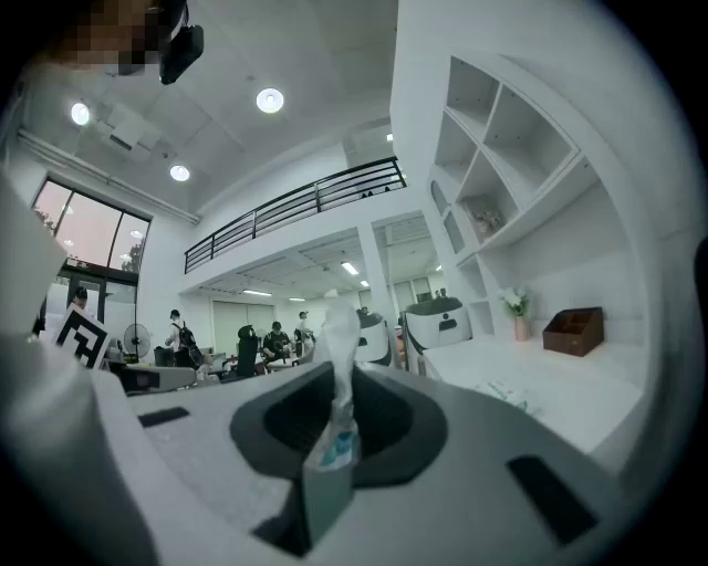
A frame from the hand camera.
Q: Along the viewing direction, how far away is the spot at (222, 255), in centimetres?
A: That's 310.5 centimetres.
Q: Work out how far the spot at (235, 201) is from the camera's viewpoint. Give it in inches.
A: Close to 140.7 inches.
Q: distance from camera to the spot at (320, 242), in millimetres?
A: Close to 2729 millimetres.
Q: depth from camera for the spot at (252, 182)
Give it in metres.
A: I'd estimate 3.561 metres.
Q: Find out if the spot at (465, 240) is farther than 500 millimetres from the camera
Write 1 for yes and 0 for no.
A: 1
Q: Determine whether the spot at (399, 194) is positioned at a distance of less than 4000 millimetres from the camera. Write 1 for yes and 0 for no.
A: 1
